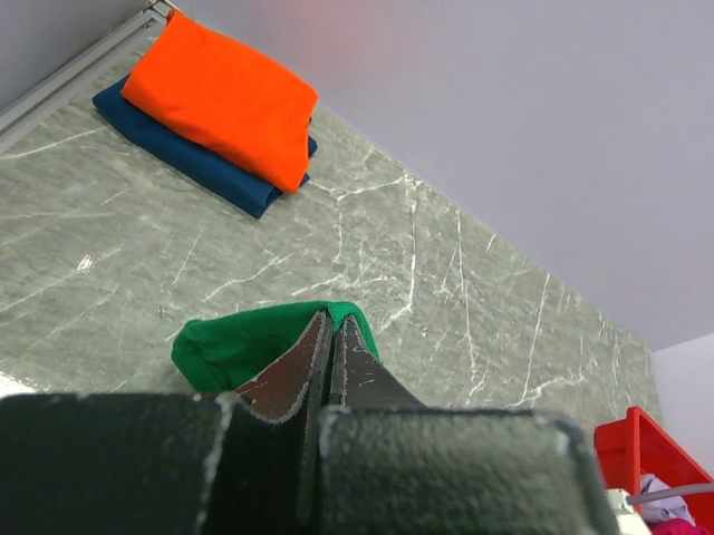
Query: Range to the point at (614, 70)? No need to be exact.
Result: 572 mm
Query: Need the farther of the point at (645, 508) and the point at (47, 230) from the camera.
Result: the point at (645, 508)
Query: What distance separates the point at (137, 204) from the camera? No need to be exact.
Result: 454 mm
